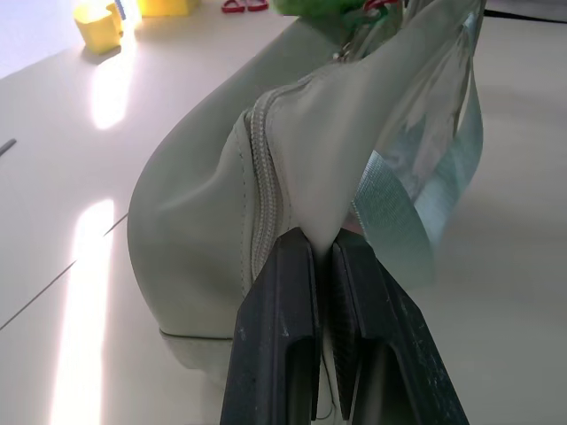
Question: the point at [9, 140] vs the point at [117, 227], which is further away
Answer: The point at [9, 140]

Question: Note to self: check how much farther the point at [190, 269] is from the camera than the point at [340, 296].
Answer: 2.1 inches

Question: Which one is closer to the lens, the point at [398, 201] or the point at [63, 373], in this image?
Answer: The point at [398, 201]

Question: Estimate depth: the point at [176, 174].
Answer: 4.8 inches

